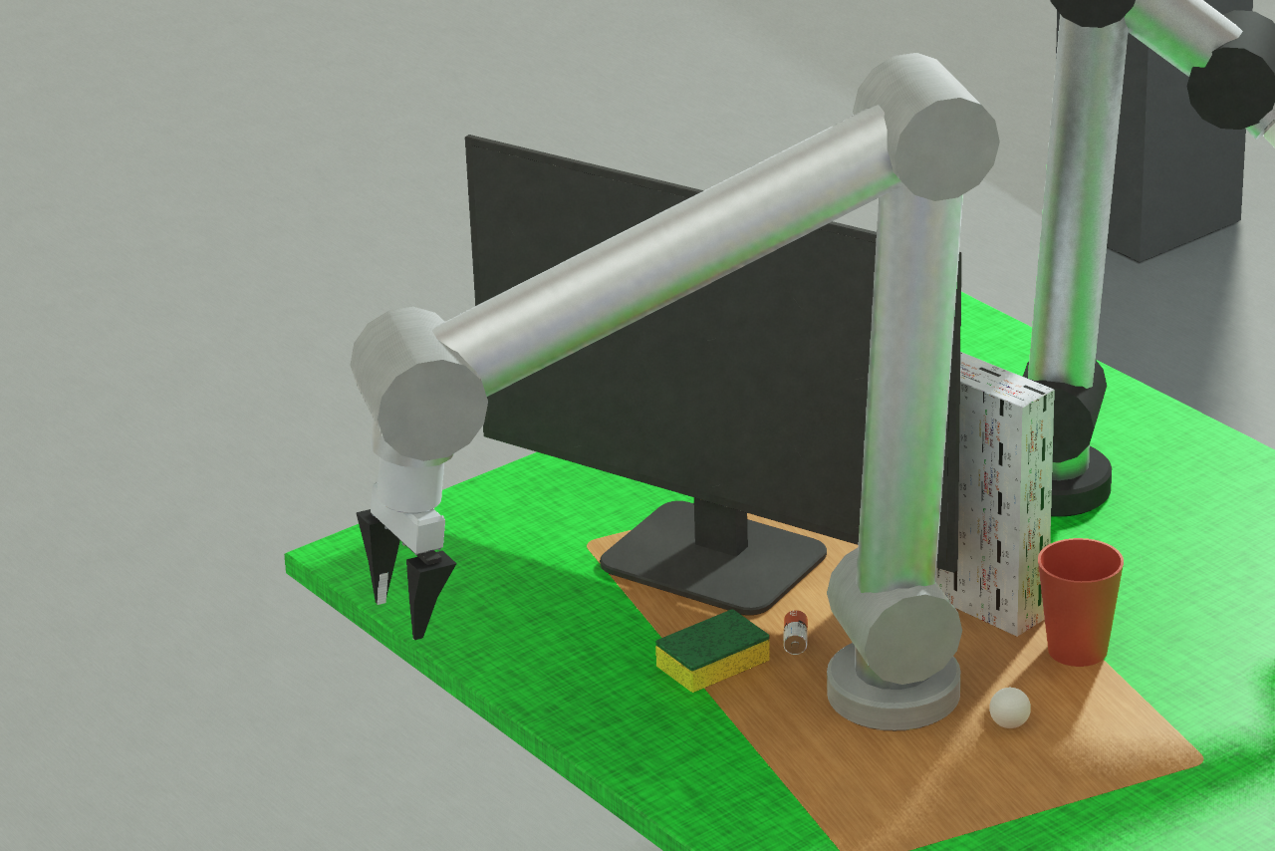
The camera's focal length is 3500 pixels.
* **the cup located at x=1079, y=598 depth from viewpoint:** 12 feet
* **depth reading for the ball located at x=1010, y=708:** 12 feet
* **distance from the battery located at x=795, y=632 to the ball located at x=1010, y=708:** 1 foot
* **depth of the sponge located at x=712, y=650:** 12 feet
